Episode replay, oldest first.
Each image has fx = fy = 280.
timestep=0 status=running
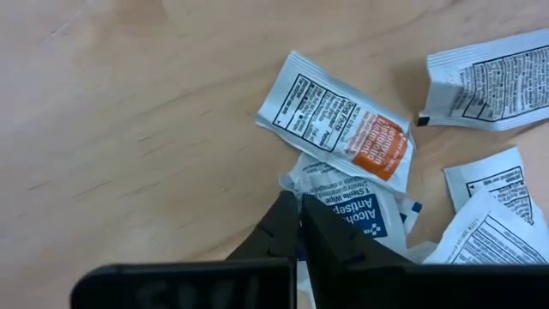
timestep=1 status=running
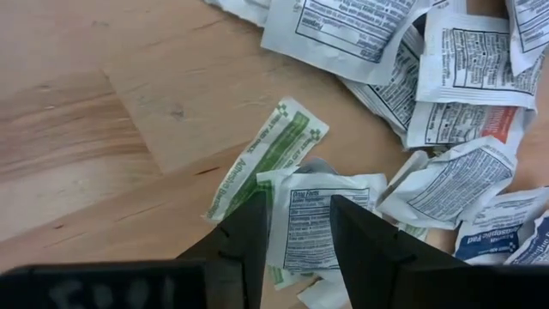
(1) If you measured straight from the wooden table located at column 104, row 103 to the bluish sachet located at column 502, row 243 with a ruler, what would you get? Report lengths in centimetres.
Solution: Around 20 centimetres
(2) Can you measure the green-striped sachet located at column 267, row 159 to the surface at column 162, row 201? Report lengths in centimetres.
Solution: Around 5 centimetres
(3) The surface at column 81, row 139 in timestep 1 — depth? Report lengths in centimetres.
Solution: Around 10 centimetres
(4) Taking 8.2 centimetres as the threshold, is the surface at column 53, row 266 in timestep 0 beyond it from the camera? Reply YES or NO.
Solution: YES
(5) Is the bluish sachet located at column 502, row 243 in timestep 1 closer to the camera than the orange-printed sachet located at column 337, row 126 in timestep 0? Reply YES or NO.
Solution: NO
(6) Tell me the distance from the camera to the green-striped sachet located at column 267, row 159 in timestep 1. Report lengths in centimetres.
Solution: Around 11 centimetres
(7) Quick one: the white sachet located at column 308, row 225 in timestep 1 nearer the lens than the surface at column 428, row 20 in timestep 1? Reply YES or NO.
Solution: NO
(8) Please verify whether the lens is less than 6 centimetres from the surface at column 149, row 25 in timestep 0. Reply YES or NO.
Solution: NO
